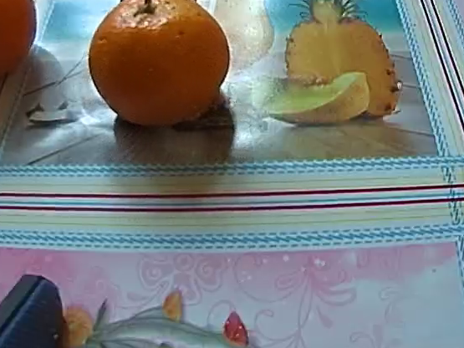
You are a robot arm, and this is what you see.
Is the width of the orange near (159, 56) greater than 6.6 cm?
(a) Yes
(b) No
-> (b)
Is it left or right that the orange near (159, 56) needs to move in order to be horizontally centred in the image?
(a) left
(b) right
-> (b)
